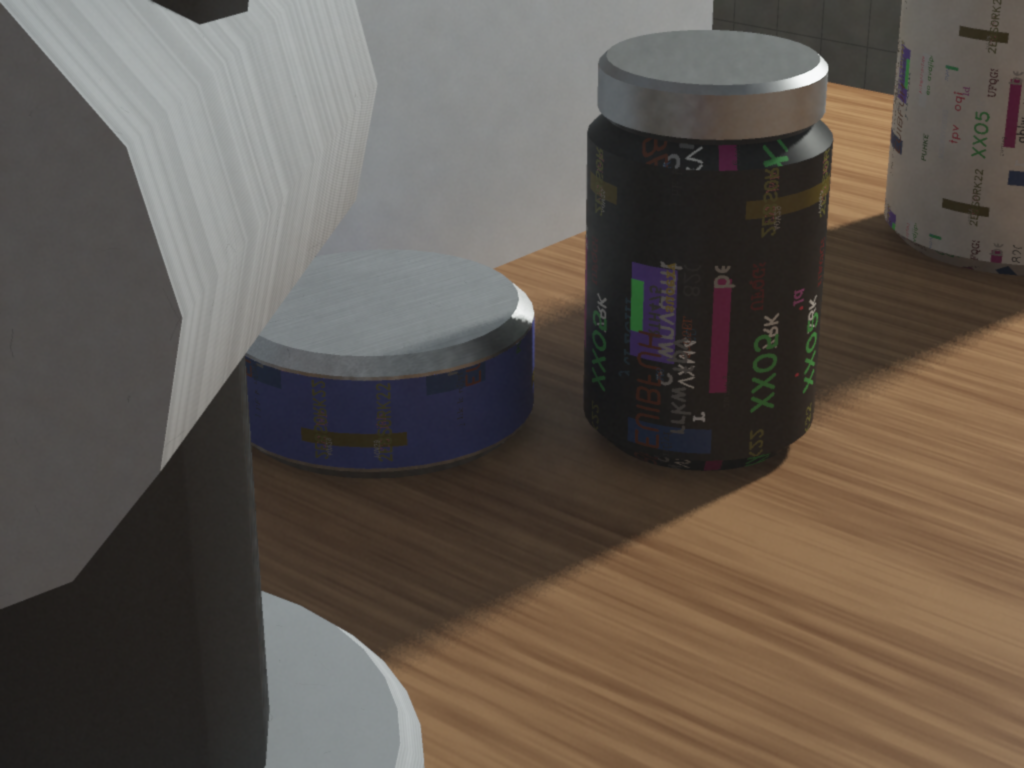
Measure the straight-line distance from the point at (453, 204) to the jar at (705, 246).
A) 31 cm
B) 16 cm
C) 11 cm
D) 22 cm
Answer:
B) 16 cm
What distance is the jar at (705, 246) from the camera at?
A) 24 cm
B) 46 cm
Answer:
B) 46 cm
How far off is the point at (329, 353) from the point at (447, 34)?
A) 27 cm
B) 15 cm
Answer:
B) 15 cm
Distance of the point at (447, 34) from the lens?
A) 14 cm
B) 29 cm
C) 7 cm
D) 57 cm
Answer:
D) 57 cm
